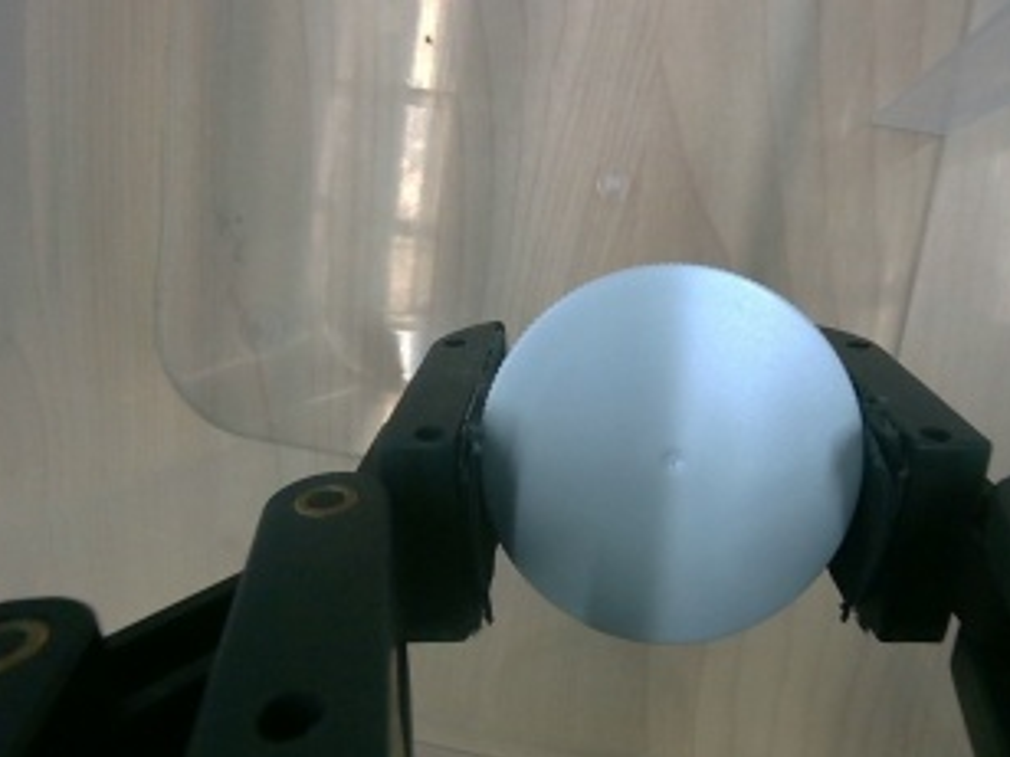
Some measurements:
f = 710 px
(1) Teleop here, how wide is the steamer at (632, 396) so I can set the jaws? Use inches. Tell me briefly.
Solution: I can't see the steamer here.
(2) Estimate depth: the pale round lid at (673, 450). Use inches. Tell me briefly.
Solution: 3.3 inches from the camera.
